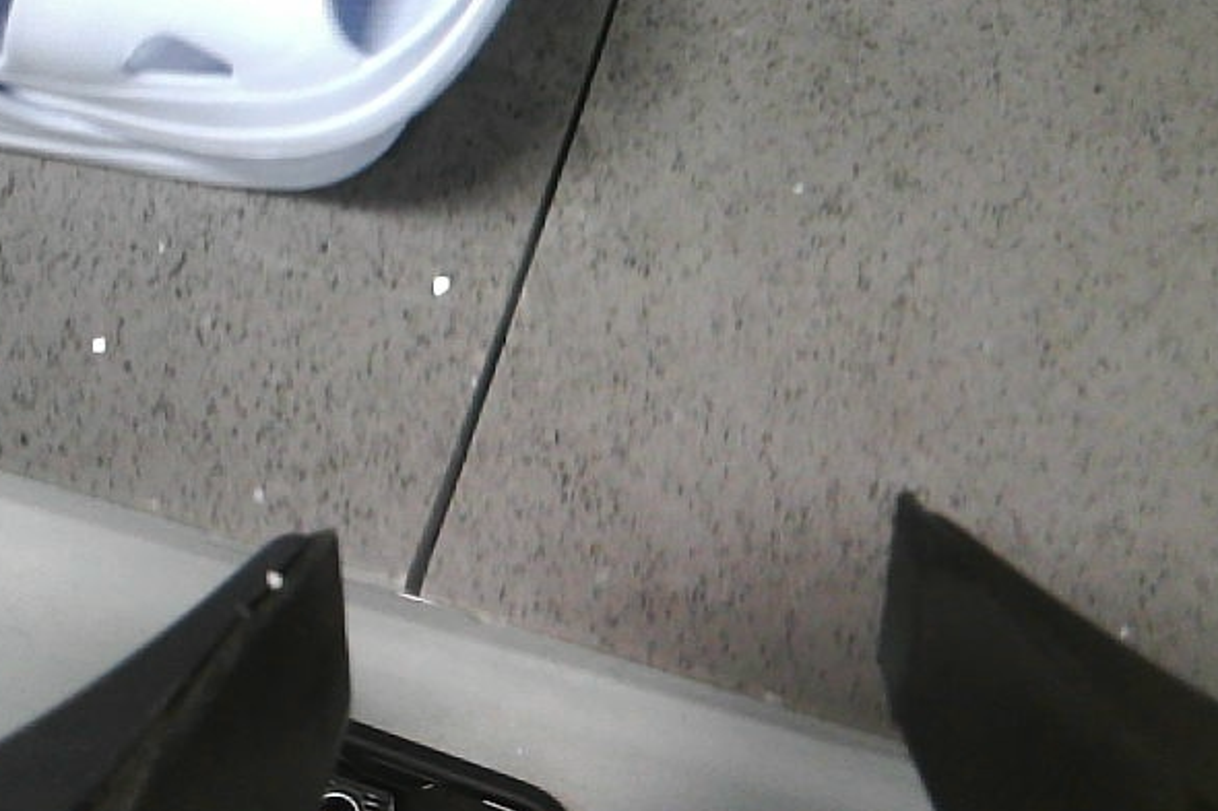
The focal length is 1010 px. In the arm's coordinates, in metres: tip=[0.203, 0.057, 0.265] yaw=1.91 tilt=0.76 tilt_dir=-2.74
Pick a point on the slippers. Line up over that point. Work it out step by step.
Slippers: at (228, 17)
Going straight down, the gripper lands at: (655, 691)
Offset right in the picture ≈ -0.096 m
Offset up in the picture ≈ 0.152 m
Picture right, in the arm's axes = (cos(yaw), sin(yaw)) = (cos(1.91), sin(1.91)) = (-0.333, 0.943)
Picture up, in the arm's axes = (-sin(yaw), cos(yaw)) = (-0.943, -0.333)
Move = offset right * picture right + offset up * picture up = -0.096 * (-0.333, 0.943) + 0.152 * (-0.943, -0.333) = (-0.111, -0.141) m
New position = tip + move = (0.203, 0.057) + (-0.111, -0.141) = (0.092, -0.084) m
Length of the move = sqrt((-0.111)^2 + (-0.141)^2) = 0.179 m
Lined up to begin with (within 0.02 m)? 0.179 >= 0.02, so no
